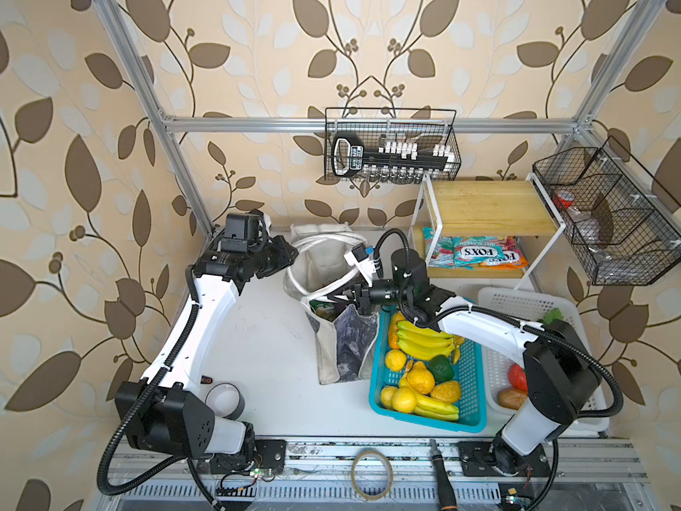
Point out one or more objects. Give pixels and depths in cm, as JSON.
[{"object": "white wooden two-tier shelf", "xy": [482, 208], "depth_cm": 81.1}, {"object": "green bell pepper", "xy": [440, 365], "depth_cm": 83.3}, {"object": "black socket tool set", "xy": [385, 161], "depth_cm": 86.7}, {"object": "yellow textured fruit", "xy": [418, 375], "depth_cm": 82.1}, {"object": "Fox's candy bag", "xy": [468, 252], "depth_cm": 88.5}, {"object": "small yellow lemon", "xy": [395, 359], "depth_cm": 85.6}]
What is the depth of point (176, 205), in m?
1.04
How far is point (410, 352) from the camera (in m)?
0.87
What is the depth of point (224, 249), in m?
0.59
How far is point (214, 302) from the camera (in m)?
0.49
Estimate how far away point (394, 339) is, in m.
0.89
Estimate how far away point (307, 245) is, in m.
0.81
